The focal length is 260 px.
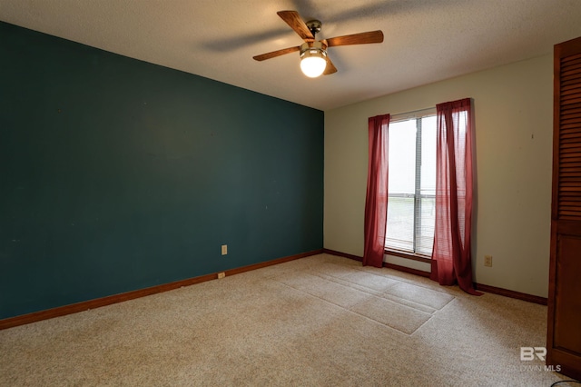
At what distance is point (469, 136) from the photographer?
3.04 metres

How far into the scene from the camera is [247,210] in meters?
3.75

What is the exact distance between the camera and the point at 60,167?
7.95 ft

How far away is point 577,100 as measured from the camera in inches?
63.3

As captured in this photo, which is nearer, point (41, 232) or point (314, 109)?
point (41, 232)

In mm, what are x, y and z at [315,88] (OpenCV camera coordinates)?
(343, -1439, 3629)

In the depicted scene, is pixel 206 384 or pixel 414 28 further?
pixel 414 28

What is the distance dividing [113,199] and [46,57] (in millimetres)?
1362

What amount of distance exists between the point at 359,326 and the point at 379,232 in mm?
1882

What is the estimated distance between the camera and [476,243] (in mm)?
3076

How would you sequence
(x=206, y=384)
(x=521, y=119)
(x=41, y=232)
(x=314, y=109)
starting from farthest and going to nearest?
(x=314, y=109) → (x=521, y=119) → (x=41, y=232) → (x=206, y=384)

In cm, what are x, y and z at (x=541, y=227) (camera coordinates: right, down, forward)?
(253, 34, 266)

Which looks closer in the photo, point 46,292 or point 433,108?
point 46,292

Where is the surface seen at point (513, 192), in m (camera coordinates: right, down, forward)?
(2.39, -0.01, 2.83)

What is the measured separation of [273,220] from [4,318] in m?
2.89

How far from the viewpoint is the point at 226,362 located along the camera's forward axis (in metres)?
1.77

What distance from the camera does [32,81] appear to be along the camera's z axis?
229cm

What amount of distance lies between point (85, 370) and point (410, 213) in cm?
369

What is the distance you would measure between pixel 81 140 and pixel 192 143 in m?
1.06

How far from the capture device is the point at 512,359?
5.95ft

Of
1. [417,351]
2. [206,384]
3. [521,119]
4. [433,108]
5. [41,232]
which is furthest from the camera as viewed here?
[433,108]

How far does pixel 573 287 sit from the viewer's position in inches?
64.9

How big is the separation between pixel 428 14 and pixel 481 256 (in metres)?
2.59
